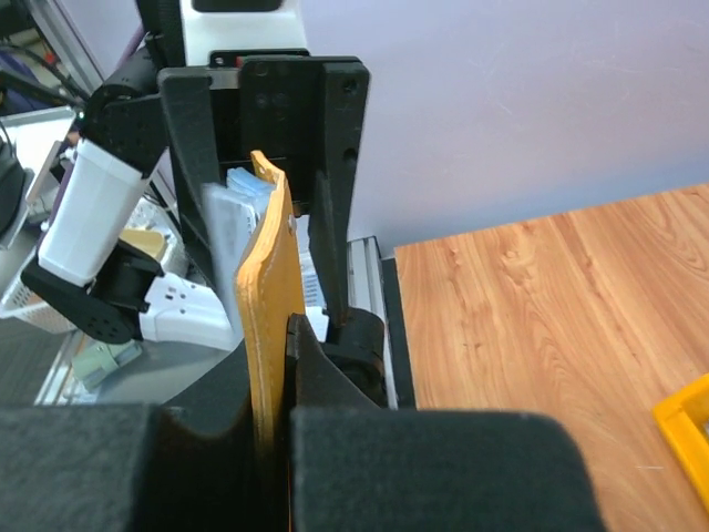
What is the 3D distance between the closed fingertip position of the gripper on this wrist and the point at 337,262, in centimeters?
8.1

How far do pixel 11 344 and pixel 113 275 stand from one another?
2.30m

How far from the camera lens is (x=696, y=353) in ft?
1.83

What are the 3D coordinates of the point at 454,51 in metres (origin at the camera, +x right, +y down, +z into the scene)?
(0.126, -0.274, 0.621)

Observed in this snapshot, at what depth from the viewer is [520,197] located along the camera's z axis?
77.7 cm

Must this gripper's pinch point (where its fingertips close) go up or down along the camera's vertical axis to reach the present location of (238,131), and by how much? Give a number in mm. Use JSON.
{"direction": "up", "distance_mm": 83}

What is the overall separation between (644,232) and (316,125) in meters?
0.62

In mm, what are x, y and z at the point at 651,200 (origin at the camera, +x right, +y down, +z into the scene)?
(429, -96, 736)

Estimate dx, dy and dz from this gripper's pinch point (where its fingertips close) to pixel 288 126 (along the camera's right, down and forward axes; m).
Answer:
(-0.011, -0.087, 0.084)

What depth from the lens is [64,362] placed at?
0.79 m

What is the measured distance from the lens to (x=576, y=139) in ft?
2.34

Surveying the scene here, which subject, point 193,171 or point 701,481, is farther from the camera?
point 701,481

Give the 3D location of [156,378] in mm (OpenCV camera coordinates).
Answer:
(-309, 176, 715)

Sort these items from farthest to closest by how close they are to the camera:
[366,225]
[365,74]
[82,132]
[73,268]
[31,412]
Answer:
[366,225] > [73,268] > [82,132] > [365,74] > [31,412]

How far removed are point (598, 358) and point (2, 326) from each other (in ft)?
9.06

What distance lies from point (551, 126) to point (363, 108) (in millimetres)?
557

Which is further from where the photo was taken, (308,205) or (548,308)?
(548,308)

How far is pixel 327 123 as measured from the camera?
8.75 inches

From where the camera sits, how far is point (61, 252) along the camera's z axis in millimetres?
405

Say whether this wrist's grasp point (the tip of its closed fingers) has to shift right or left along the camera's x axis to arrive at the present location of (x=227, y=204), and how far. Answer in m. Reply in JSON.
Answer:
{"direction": "left", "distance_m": 0.029}

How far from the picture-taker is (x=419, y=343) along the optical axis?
0.65m

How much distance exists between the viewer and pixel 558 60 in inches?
25.11

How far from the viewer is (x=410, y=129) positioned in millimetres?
691

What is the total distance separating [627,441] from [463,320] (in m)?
0.22

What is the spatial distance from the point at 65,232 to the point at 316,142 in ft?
0.92

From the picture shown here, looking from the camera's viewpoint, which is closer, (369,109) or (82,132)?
(82,132)

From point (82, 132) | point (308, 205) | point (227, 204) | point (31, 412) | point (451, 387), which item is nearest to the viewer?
point (31, 412)
